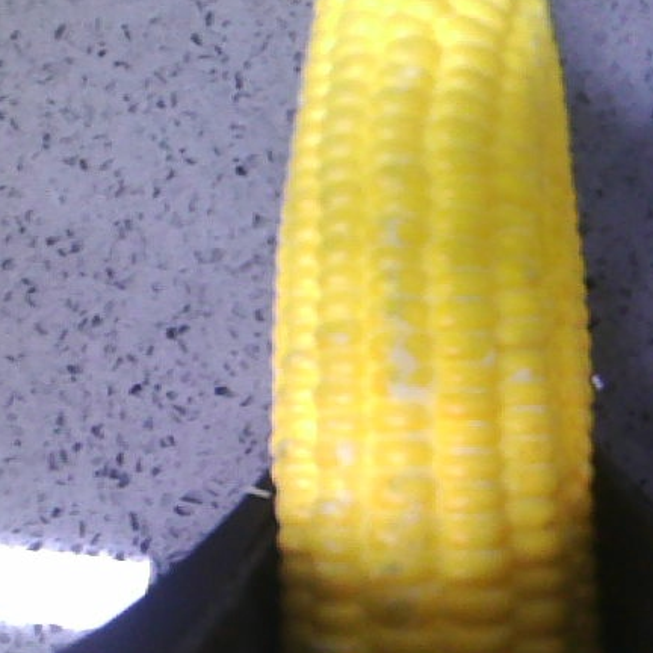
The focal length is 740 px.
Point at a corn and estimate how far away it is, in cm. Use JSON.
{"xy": [430, 414], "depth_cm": 8.5}
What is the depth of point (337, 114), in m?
0.10
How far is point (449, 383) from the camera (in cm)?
8.6
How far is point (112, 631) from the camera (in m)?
0.07
